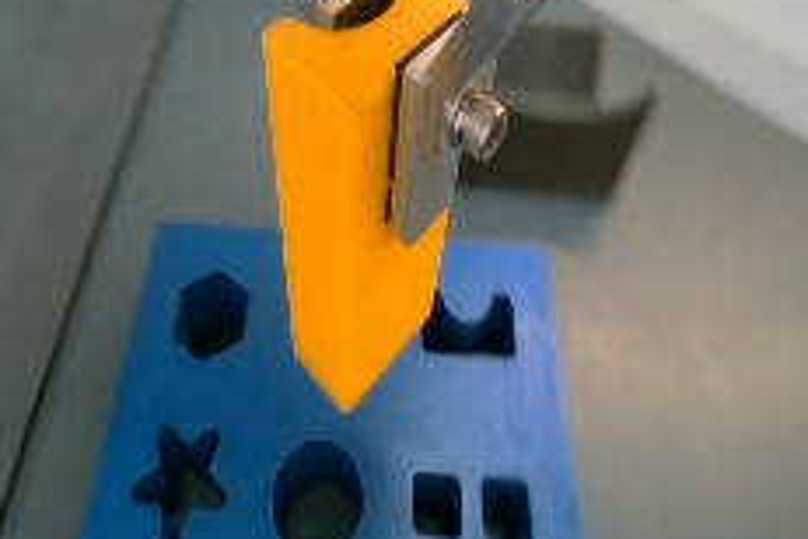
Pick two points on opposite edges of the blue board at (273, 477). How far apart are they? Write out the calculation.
Actual size ≈ 22.7 cm
Endpoints: (99, 477), (571, 477)
Apparent size = 571 - 99 = 472 px
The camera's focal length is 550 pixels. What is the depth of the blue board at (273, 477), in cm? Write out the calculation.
Distance = focal length · actual size / apparent size = 550 · 22.7 / 472 = 26.5 cm
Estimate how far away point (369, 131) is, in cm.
12.2
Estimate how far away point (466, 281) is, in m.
0.31
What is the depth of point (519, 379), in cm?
28.4
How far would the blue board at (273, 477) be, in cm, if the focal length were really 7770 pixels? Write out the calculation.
Distance = focal length · actual size / apparent size = 7770 · 22.7 / 472 = 373.7 cm
